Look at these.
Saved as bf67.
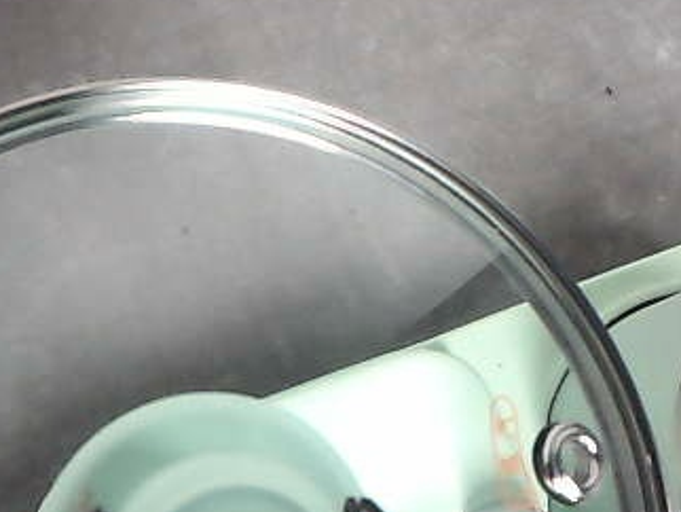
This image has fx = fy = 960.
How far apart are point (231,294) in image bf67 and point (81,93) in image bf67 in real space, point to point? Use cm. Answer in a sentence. The segment joining point (231,294) in image bf67 and point (81,93) in image bf67 has a length of 22.8 cm.
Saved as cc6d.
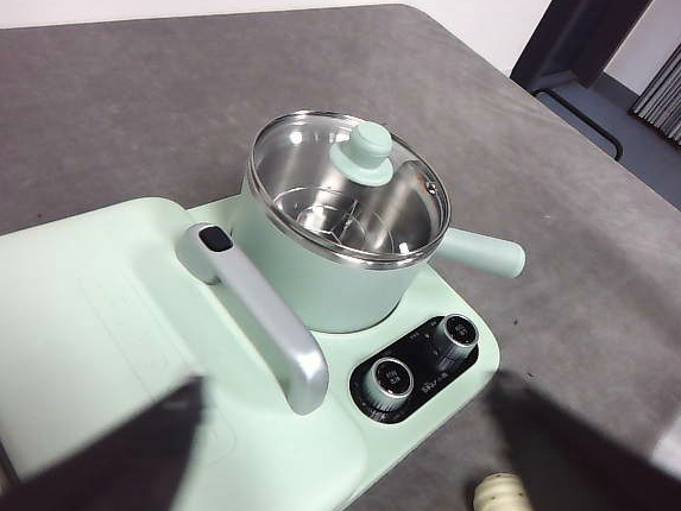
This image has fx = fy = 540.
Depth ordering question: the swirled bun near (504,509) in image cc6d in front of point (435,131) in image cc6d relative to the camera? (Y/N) Y.
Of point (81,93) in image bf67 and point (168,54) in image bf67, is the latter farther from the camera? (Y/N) Y.
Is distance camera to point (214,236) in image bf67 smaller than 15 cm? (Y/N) N.
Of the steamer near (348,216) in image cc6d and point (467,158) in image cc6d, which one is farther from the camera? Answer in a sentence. Depth comparison of point (467,158) in image cc6d and the steamer near (348,216) in image cc6d: the farther is point (467,158) in image cc6d.
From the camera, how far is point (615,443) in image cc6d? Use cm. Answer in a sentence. The z-distance from the camera to point (615,443) in image cc6d is 8.6 cm.
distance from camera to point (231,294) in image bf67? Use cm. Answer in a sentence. Relative to the camera, point (231,294) in image bf67 sits at a depth of 37.5 cm.
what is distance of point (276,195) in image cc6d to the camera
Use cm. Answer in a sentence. Seen from the camera, point (276,195) in image cc6d lies at a depth of 41.4 cm.
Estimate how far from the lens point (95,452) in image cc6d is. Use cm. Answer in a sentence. Point (95,452) in image cc6d lies at roughly 8.8 cm from the camera.
